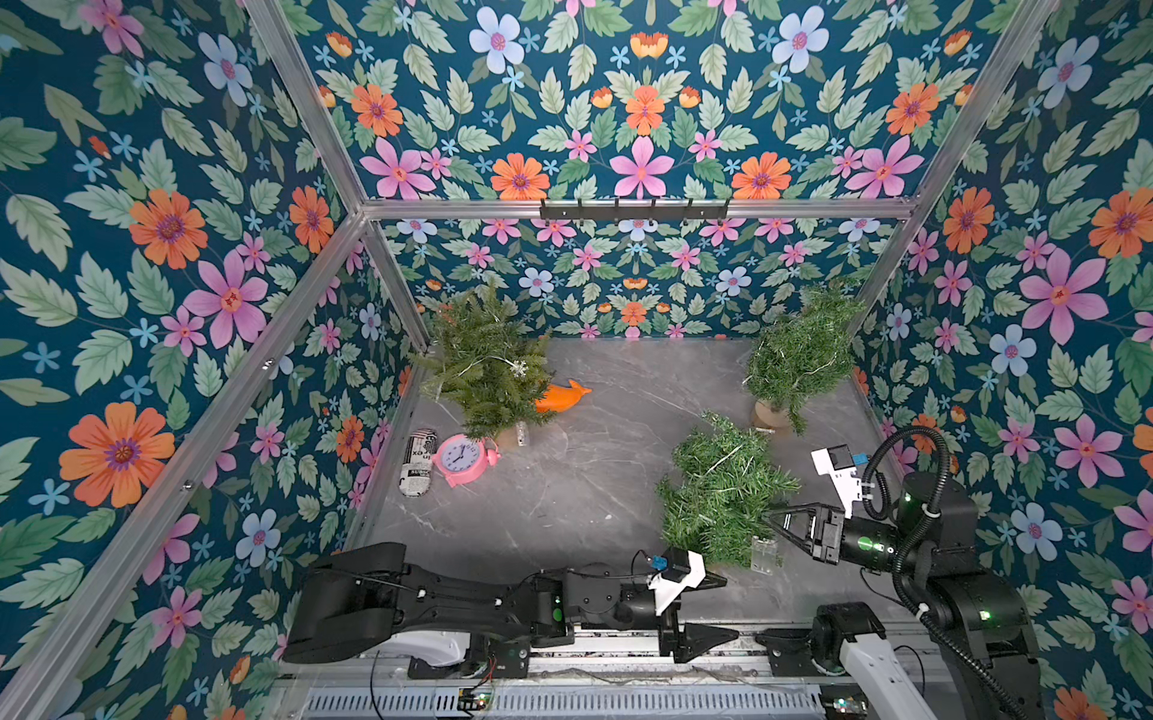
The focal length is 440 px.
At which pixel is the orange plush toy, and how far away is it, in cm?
(557, 398), 106.0 cm
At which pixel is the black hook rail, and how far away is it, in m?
(546, 212), 0.934 m
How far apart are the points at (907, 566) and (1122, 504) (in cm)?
37.1
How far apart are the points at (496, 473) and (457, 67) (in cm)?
77.7
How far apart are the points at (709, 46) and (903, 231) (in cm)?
59.0
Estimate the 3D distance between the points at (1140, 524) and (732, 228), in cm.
80.5
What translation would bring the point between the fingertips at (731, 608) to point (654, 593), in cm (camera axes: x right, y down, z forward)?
-10.5, -2.9, -2.0
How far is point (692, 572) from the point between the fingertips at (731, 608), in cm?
12.4
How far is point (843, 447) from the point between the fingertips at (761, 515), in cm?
14.0
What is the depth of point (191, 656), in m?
0.594
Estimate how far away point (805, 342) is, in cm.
80.9
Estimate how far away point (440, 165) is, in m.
0.888
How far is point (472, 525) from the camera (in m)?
0.907
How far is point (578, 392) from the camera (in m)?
1.097
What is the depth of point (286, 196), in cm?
76.1
